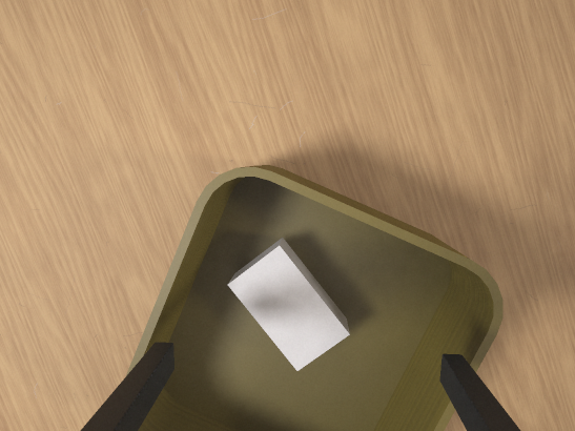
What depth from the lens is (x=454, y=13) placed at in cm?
17.0

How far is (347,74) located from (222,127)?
68 millimetres

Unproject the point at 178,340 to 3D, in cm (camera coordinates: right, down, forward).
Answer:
(-5.9, 6.8, 20.2)

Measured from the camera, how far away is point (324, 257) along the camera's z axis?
18.9cm

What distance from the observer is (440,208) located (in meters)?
0.18

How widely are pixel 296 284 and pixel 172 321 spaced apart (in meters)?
0.07

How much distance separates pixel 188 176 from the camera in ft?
0.63

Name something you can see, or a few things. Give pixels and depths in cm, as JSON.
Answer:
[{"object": "tray", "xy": [350, 381], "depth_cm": 19.9}, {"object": "block", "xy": [289, 304], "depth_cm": 17.6}]

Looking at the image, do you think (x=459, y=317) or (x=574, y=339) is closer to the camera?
(x=459, y=317)

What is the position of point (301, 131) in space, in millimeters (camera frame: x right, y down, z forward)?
(7, -42, 183)

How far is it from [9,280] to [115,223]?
0.230 ft

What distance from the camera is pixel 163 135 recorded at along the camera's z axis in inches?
7.42

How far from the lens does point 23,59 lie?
187mm

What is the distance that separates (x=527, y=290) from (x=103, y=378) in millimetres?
235

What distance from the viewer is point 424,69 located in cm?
17.5

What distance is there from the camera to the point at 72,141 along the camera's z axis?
192 mm
